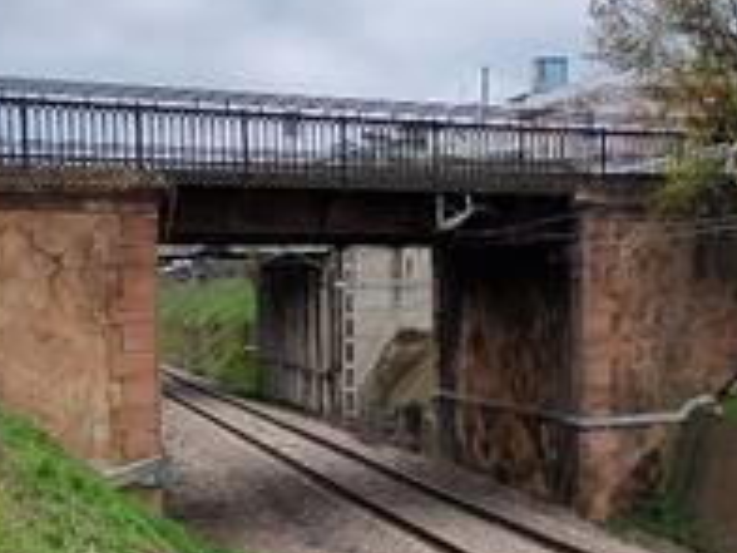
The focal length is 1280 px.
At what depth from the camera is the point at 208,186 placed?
20.1 meters

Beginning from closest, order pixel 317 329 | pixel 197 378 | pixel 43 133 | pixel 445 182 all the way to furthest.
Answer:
pixel 43 133 < pixel 445 182 < pixel 317 329 < pixel 197 378

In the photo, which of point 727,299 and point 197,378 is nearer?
point 727,299

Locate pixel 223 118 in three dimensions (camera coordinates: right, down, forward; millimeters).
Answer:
(-2204, -2435, 19682)

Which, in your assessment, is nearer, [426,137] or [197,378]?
[426,137]

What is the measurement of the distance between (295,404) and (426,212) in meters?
22.4

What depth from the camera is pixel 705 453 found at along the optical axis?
877 inches

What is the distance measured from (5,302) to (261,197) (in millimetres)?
5254

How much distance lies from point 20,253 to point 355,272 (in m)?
21.6

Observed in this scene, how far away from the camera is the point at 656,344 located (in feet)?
76.9

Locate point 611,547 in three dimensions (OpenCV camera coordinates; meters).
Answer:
(3.74, 4.14, 19.81)

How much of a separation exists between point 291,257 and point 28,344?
82.0 ft

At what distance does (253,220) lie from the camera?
850 inches

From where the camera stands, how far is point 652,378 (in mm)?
23422

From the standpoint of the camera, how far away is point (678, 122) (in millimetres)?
24003

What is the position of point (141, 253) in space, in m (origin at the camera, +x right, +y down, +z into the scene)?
(-3.20, -0.34, 18.31)

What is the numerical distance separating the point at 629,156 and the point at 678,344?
3616 mm

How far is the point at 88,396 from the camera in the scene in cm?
1818

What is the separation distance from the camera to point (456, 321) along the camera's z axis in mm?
28414

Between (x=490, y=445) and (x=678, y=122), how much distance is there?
7882 millimetres

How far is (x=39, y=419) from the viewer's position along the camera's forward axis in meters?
18.0

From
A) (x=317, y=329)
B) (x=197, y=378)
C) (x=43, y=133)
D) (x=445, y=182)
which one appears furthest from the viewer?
(x=197, y=378)

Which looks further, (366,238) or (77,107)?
(366,238)
